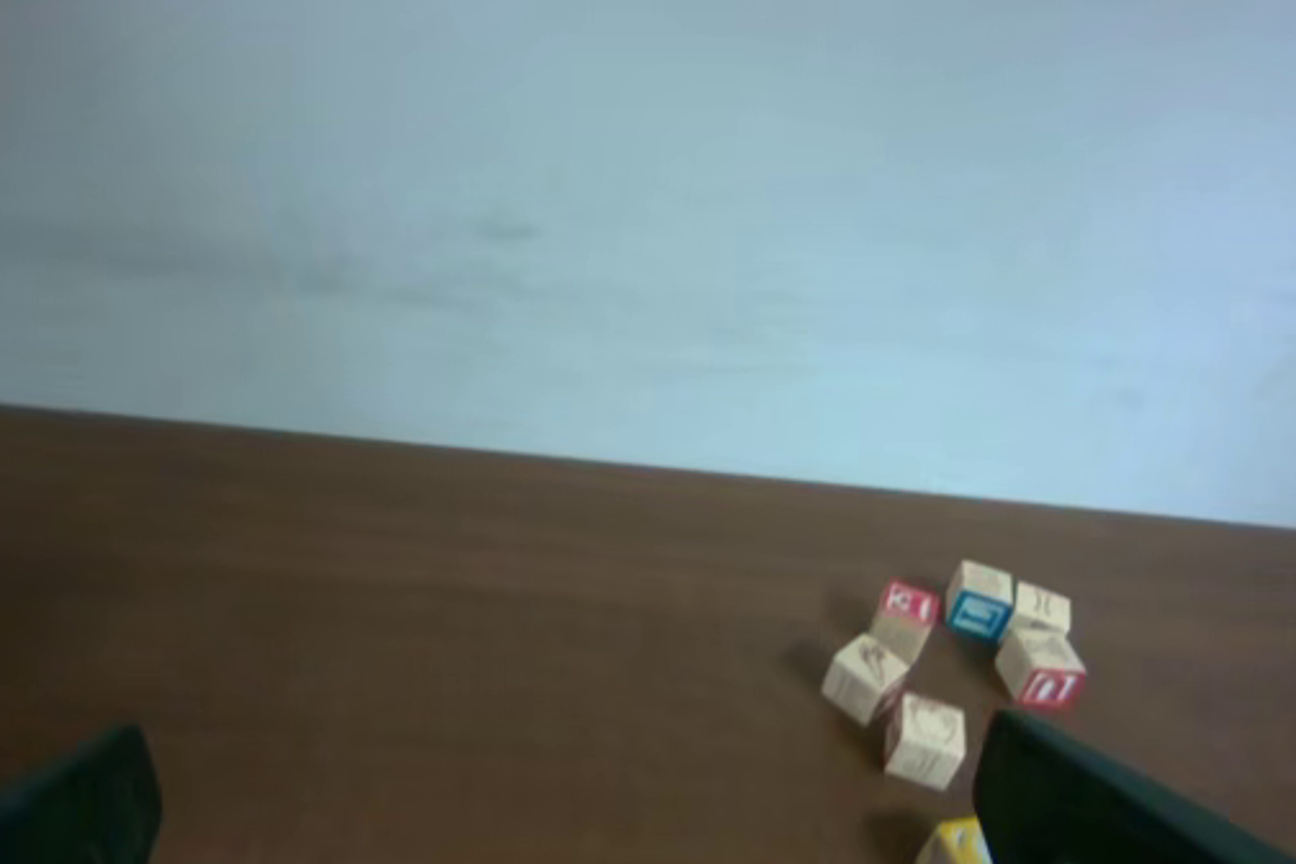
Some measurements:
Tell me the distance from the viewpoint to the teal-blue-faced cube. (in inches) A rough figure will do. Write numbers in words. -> twenty inches
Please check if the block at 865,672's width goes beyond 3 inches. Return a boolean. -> false
